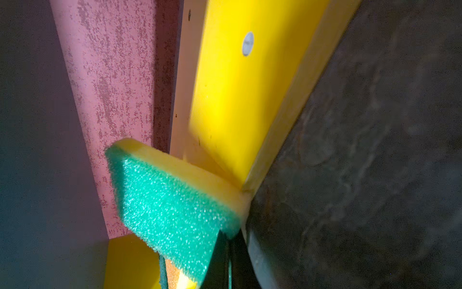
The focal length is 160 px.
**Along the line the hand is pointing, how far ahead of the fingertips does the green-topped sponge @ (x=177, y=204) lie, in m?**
0.006

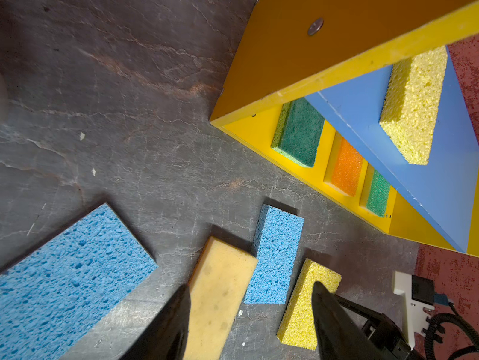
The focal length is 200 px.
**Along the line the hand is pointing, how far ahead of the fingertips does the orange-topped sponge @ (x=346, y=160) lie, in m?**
0.256

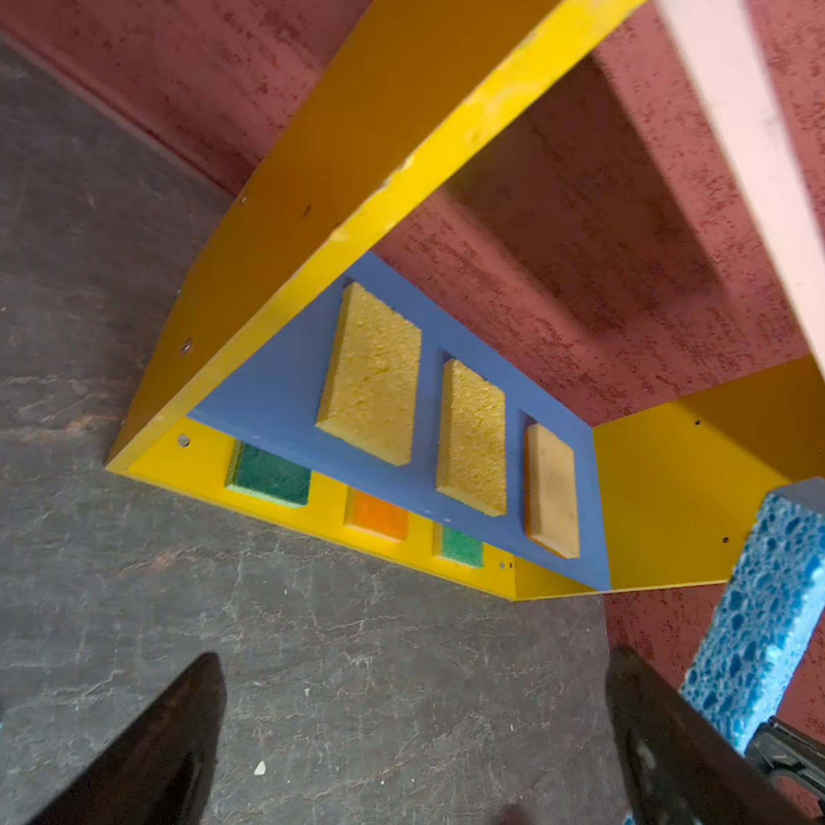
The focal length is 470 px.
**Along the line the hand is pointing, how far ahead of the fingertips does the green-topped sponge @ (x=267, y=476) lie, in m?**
0.277

